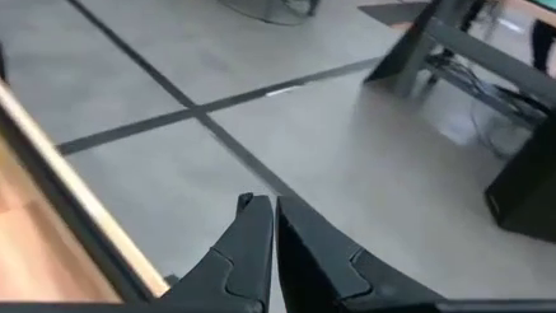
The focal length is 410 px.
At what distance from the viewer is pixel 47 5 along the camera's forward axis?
2464mm

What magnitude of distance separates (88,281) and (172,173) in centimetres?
135.0

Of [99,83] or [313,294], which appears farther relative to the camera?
[99,83]

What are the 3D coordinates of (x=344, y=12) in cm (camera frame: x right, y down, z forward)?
(60.0, -132.8, 384.3)

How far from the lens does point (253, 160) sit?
6.246ft

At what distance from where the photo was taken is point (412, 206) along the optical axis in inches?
78.86

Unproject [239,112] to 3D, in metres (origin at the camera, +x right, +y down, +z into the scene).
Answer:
(-0.204, -0.231, 2.162)

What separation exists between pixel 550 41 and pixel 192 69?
7.582 feet

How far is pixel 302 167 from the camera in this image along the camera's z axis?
77.89 inches

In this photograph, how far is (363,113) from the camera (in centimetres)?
255.1

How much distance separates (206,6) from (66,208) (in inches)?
117.14

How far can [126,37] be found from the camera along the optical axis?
7.937 feet

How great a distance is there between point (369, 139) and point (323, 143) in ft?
1.015

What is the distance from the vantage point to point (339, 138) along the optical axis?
2.267 meters

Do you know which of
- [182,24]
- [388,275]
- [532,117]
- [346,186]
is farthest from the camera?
[182,24]

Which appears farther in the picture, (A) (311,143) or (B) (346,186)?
(A) (311,143)

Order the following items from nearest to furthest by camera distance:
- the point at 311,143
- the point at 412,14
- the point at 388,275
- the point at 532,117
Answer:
the point at 388,275, the point at 311,143, the point at 532,117, the point at 412,14

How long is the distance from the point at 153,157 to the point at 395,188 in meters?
1.161

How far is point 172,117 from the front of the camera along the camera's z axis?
77.31 inches

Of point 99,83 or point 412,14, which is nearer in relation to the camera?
point 99,83

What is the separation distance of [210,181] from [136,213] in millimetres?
354

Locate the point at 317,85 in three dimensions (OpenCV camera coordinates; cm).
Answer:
(24.4, -44.9, 265.4)

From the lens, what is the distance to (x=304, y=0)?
143.12 inches
